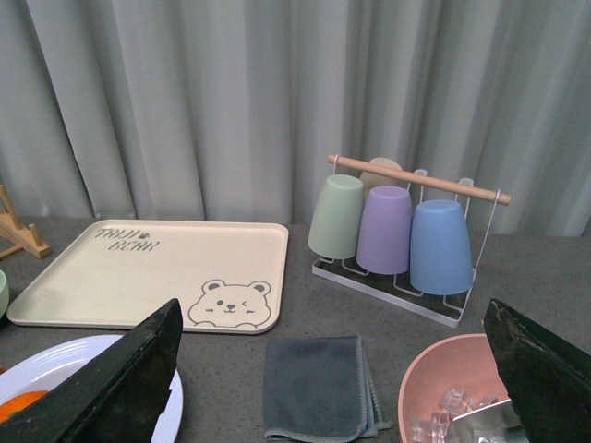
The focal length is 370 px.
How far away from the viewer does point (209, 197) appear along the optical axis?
2.401ft

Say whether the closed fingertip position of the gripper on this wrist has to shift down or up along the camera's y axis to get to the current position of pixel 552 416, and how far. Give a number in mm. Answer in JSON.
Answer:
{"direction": "down", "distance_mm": 19}

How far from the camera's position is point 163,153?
2.191ft

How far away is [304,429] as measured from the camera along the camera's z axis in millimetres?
367

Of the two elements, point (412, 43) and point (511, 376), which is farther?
point (412, 43)

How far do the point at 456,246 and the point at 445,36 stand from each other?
1.239 ft

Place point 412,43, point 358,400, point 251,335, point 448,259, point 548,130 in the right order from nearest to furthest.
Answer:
point 358,400, point 448,259, point 251,335, point 412,43, point 548,130

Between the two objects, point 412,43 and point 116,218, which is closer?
point 412,43

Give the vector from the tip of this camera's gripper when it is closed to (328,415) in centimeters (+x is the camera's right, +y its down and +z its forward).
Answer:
(2.5, 17.5, 28.1)

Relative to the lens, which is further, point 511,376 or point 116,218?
point 116,218

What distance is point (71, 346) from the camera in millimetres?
429

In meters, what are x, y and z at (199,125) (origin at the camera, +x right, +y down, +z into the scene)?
(-0.173, -0.182, 0.660)

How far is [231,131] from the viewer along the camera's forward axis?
0.644 m

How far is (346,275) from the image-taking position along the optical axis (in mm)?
581

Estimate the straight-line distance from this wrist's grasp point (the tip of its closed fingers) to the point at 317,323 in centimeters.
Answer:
42.1

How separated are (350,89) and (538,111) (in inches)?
12.60

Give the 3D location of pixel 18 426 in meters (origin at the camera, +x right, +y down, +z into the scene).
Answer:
(-0.044, 0.032, 0.058)

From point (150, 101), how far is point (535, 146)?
667 millimetres

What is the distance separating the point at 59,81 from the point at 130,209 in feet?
0.852

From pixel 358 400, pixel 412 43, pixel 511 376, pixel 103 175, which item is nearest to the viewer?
pixel 511 376

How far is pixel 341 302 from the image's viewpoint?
542mm

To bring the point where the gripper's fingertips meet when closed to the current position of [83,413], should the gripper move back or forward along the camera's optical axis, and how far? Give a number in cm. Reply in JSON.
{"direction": "back", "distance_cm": 4.0}

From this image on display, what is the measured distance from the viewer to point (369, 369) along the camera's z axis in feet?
1.443

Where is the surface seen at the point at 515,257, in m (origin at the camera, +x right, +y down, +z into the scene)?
(0.388, 0.054, 0.647)

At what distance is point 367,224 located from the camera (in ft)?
1.626

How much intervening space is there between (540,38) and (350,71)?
0.304 metres

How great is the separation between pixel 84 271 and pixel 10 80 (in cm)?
34.7
